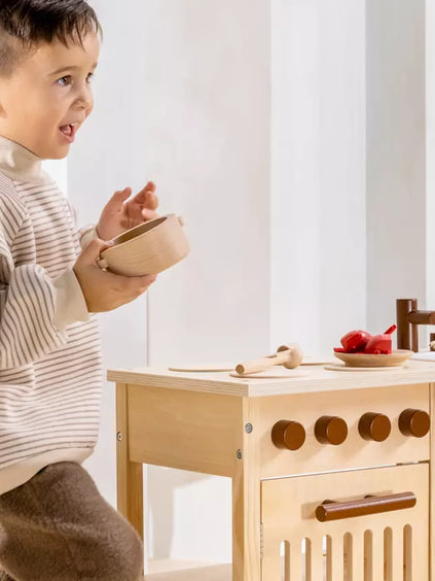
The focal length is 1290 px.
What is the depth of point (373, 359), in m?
1.997
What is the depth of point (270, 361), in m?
1.971
